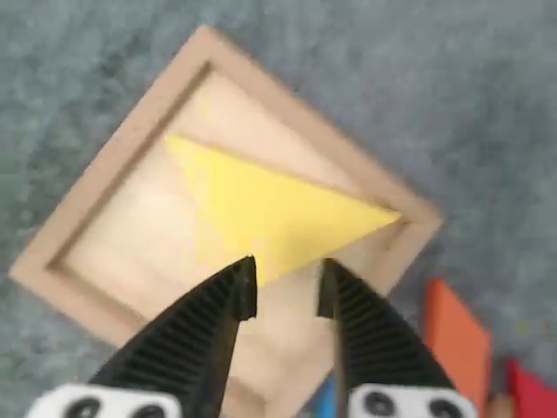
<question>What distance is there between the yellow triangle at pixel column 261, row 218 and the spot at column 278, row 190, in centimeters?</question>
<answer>1.4 cm.</answer>
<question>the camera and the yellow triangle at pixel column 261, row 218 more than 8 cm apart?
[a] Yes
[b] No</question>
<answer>a</answer>
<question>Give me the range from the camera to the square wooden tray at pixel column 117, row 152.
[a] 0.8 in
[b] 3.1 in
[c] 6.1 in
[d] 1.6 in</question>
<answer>c</answer>
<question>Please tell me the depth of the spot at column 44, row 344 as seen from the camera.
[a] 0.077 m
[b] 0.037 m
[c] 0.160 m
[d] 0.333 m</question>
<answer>c</answer>
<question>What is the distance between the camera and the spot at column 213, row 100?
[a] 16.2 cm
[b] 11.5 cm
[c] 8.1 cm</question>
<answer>a</answer>
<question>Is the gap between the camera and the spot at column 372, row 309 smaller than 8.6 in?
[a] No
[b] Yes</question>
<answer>b</answer>
